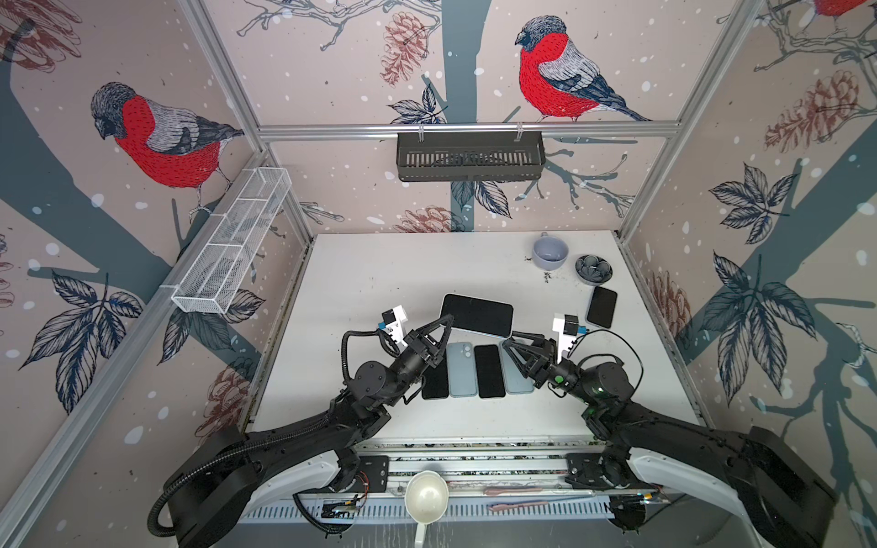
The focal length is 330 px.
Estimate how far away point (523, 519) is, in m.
0.698
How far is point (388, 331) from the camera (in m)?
0.691
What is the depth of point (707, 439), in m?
0.489
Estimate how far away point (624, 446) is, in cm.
60.8
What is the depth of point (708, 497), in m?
0.507
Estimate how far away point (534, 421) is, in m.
0.833
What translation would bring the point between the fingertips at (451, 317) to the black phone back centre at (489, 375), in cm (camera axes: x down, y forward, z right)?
18.9, 20.2, 10.5
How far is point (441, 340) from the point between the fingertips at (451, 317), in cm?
5.9
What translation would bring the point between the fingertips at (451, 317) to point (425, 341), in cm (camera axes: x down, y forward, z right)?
4.2, -4.1, -5.0
